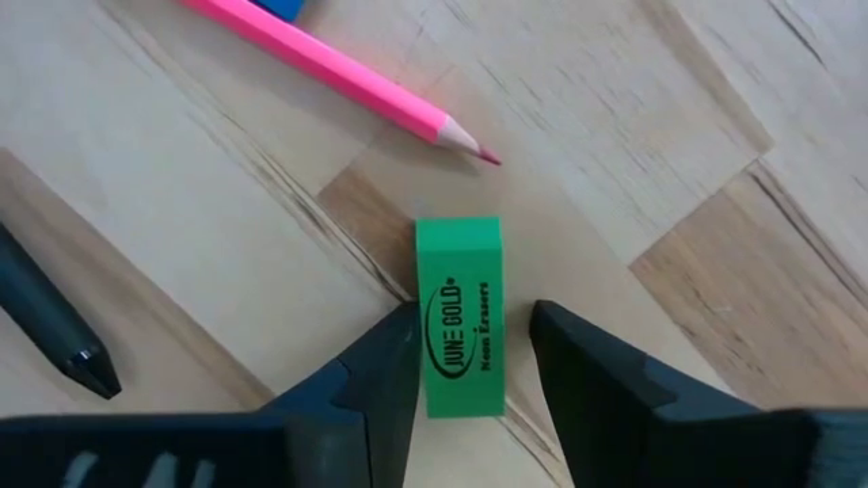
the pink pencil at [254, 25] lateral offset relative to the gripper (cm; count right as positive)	-4
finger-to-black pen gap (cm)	9
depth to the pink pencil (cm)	7
